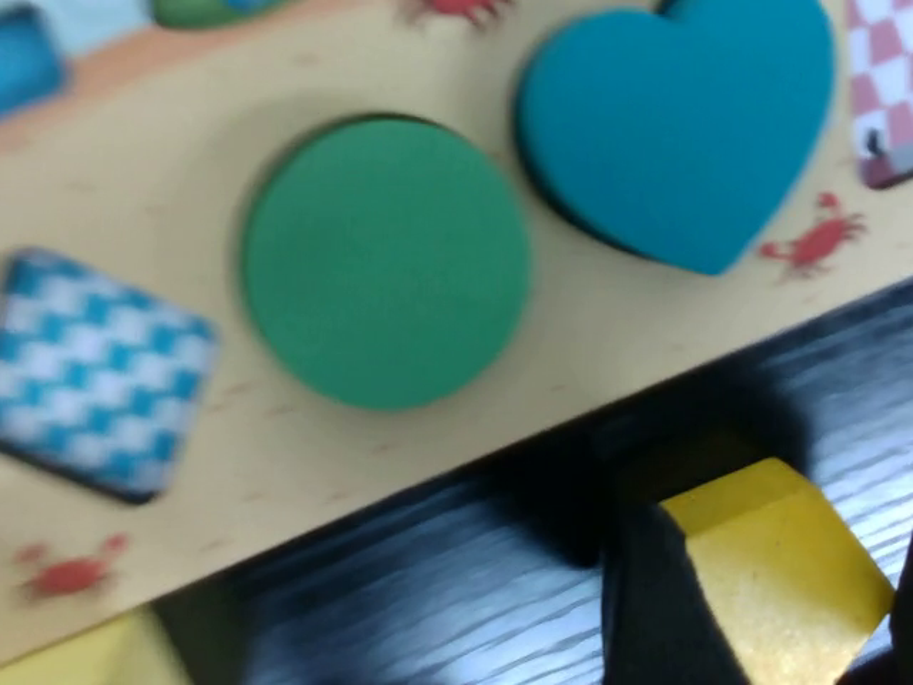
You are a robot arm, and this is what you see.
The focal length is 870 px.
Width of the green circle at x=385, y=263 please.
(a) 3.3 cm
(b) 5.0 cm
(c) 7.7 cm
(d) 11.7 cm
(a)
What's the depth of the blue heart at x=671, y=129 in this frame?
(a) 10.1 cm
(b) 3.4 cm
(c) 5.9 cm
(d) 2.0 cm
(a)
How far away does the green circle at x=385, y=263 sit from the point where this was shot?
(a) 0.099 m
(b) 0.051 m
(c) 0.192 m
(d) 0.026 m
(a)
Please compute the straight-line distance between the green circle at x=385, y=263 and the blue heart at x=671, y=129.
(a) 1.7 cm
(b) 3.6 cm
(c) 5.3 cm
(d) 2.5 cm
(b)
